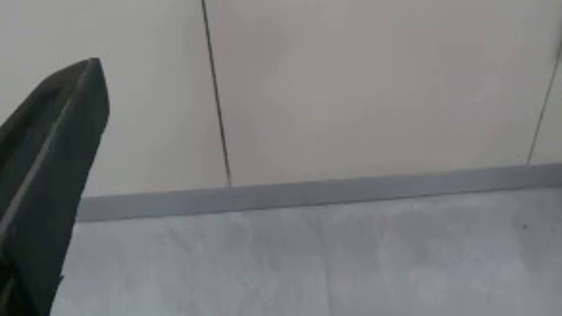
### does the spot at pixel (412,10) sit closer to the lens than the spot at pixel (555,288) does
yes

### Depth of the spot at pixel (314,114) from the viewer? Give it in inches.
about 29.4 inches

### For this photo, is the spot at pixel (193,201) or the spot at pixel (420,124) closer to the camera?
the spot at pixel (420,124)

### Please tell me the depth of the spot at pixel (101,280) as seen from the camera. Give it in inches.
about 34.1 inches

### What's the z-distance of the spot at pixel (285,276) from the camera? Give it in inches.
about 33.9 inches

